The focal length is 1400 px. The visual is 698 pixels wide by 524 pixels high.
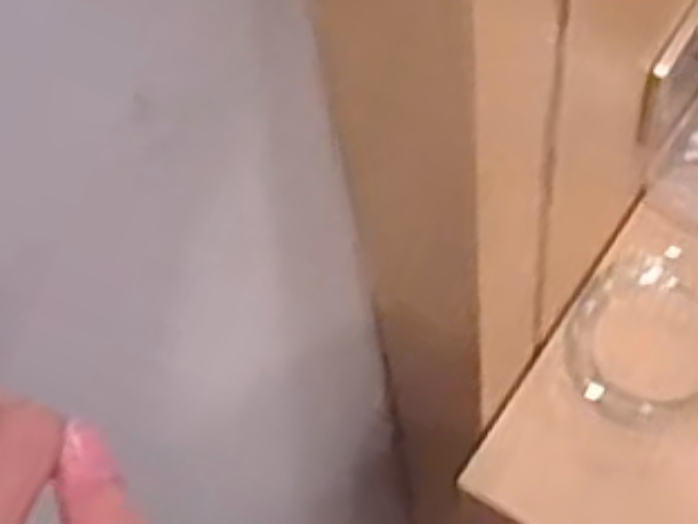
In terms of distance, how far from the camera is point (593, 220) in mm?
812

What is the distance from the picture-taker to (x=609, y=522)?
2.651ft

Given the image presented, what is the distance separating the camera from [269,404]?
684 mm

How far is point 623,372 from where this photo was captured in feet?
2.720

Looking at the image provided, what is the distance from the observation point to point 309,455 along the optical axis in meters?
0.782

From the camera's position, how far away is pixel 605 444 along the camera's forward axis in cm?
82.0

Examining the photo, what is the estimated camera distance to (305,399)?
72.5cm

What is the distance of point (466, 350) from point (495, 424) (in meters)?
0.134

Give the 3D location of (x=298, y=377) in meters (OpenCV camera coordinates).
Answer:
(-0.024, 0.057, 0.696)

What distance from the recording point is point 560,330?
842 millimetres

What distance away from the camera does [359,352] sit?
74.6 cm

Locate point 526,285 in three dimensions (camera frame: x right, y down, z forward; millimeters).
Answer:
(95, 12, 737)

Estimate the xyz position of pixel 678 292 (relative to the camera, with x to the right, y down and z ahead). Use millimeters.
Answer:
(200, 18, 833)

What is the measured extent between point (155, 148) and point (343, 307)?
23.5 centimetres

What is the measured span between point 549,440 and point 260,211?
333 mm
